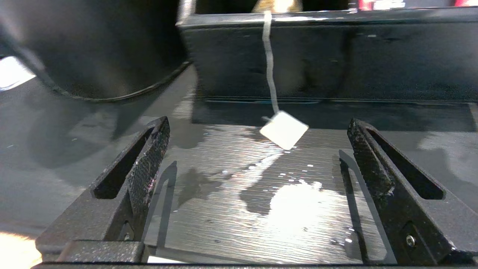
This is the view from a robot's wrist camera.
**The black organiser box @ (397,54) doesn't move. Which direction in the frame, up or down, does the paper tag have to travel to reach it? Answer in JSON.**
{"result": "up"}

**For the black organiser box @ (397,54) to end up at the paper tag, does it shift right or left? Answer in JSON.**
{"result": "left"}

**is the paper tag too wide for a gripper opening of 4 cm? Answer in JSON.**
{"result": false}

